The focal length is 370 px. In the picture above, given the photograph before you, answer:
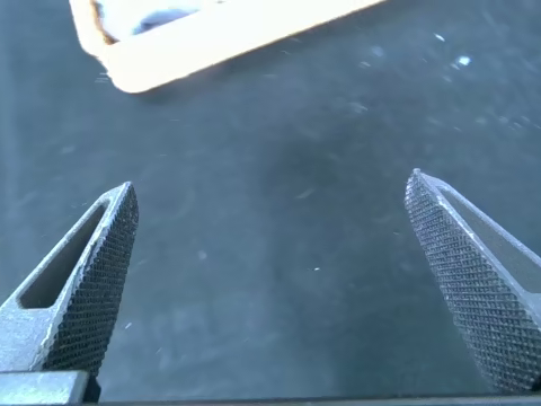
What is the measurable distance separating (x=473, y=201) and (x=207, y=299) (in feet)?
0.818

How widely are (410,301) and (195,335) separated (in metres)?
0.189

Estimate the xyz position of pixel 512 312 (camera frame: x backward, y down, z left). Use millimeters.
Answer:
(-79, 23, -50)

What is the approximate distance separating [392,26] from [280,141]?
6.56 inches

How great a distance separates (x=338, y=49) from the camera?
382 mm

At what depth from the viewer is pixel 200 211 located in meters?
0.355

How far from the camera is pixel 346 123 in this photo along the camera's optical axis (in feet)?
1.189

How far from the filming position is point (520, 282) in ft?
0.264

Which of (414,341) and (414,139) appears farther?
(414,139)

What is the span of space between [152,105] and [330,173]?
206 millimetres

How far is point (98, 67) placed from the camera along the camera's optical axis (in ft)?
1.348

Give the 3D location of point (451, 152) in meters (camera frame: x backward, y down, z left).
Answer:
(-0.340, -0.045, -0.162)

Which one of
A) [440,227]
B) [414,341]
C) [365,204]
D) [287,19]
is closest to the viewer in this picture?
[440,227]

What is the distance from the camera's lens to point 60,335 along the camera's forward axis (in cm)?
7.0

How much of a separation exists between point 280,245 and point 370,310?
0.312 ft

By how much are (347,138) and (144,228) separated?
218 mm

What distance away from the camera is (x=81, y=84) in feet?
1.334

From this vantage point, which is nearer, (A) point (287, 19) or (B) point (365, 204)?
(B) point (365, 204)

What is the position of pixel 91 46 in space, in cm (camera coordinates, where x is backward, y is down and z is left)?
(-33.5, -15.0, 17.2)

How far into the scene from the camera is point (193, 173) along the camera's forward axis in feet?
1.201

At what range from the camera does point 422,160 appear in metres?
0.342

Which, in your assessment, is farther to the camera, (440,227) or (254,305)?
(254,305)

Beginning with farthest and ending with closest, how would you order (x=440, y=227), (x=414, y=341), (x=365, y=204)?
1. (x=365, y=204)
2. (x=414, y=341)
3. (x=440, y=227)
